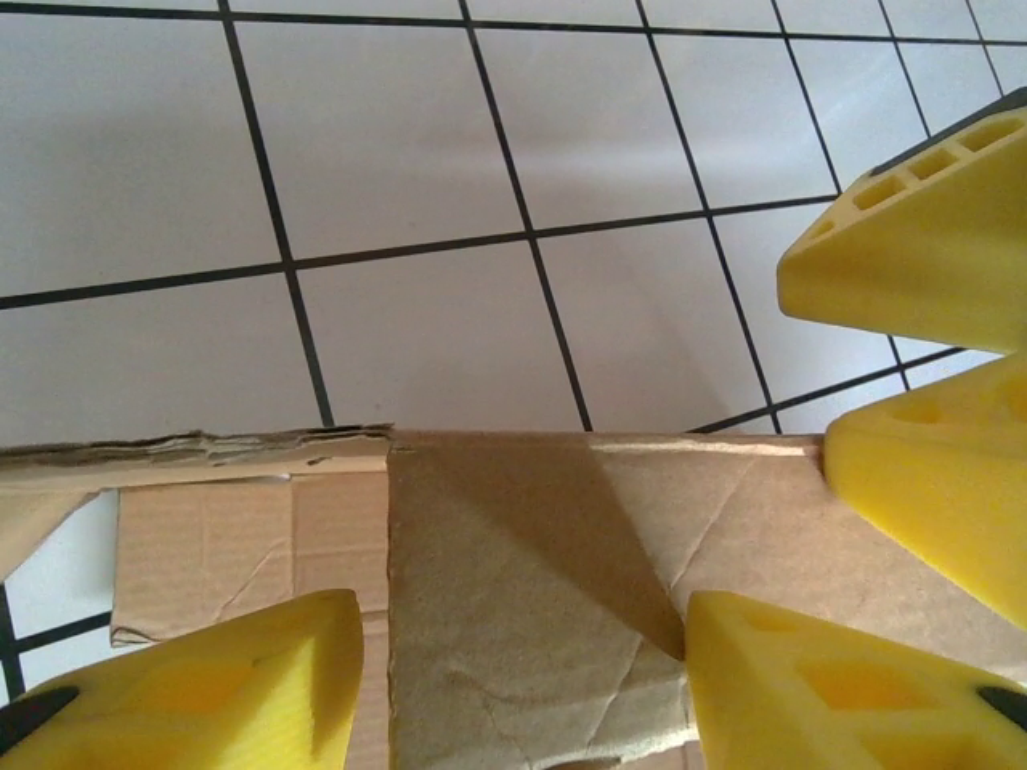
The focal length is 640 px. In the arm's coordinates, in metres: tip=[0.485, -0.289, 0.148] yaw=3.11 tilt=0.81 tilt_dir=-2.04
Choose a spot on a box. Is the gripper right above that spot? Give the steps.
Box: at (522, 570)
Spot straight below the gripper: (520, 619)
Gap right in the picture ≈ -0.004 m
Gap up in the picture ≈ 0.007 m
Picture right, in the arm's axes = (cos(yaw), sin(yaw)) = (cos(3.11), sin(3.11)) = (-1.000, 0.032)
Picture up, in the arm's axes = (-sin(yaw), cos(yaw)) = (-0.032, -1.000)
Move = gap right × picture right + gap up × picture up = -0.004 × (-1.000, 0.032) + 0.007 × (-0.032, -1.000) = (0.004, -0.007) m
Goal = tip + move = (0.485, -0.289) + (0.004, -0.007) = (0.489, -0.296) m
Length of the move = √(0.004² + (-0.007)²) = 0.008 m
Lined up (within 0.02 m)? 0.008 < 0.02, so yes
